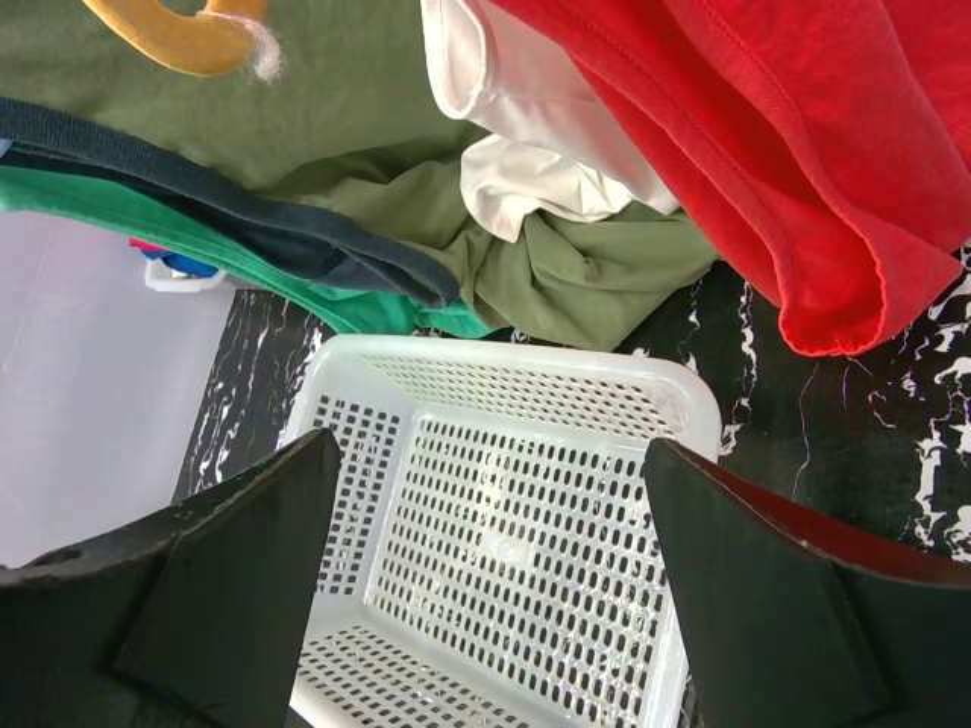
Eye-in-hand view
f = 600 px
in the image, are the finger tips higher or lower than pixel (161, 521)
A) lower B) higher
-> B
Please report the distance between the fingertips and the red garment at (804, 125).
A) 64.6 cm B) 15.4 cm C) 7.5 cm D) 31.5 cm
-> B
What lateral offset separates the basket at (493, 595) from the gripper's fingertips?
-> 0.4 cm to the right
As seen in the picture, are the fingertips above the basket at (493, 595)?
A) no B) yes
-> B
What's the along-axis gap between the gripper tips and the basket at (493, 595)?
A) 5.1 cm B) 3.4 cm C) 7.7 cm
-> C
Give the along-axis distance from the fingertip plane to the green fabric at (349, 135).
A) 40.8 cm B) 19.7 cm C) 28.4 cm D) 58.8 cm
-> B
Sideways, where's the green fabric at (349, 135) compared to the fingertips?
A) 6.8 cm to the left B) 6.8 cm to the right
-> A
